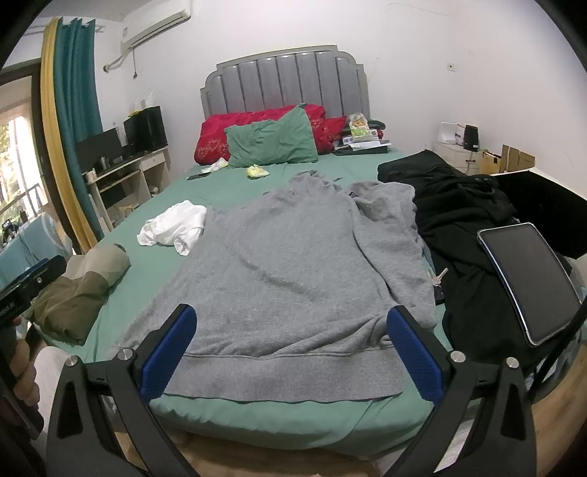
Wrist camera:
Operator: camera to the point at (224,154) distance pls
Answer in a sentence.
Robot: I'd say 58.4 inches.
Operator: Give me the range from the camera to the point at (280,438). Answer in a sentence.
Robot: I'd estimate 7.6 inches.
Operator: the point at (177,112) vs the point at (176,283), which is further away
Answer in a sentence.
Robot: The point at (177,112), it's more distant.
